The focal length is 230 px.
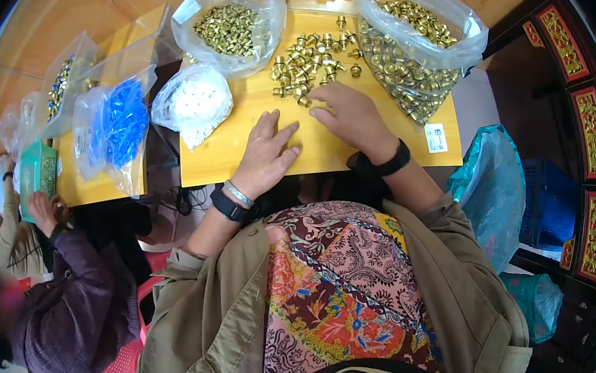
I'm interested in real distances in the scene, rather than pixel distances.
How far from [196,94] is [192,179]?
0.17m

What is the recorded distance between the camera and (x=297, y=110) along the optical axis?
1.363ft

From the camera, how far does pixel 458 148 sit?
1.282 feet

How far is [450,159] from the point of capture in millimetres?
391

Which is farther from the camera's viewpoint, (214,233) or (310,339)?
(214,233)

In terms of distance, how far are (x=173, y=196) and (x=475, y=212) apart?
4.023 ft

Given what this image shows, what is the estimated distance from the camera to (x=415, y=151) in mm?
397

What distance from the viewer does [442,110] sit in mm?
390

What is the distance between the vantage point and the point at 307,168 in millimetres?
403

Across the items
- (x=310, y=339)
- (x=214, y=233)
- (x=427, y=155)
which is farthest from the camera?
(x=427, y=155)

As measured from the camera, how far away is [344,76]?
1.324ft

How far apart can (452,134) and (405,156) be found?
0.20 m

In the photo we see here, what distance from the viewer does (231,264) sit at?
218mm

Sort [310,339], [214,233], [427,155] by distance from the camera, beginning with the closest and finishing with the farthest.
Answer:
[310,339] → [214,233] → [427,155]

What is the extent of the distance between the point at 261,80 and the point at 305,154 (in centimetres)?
17.7

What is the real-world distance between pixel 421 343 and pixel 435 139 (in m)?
0.40

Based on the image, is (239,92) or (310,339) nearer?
(310,339)

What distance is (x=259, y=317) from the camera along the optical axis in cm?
15.4

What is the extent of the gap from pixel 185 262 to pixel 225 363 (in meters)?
0.21

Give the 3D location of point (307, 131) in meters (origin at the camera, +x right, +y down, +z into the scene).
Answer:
(0.017, -0.104, 0.412)

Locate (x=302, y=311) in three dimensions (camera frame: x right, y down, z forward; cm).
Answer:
(0.4, 10.7, 17.3)

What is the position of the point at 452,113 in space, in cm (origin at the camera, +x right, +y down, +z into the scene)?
(34.0, -17.0, 39.2)

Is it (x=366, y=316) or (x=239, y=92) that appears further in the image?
(x=239, y=92)
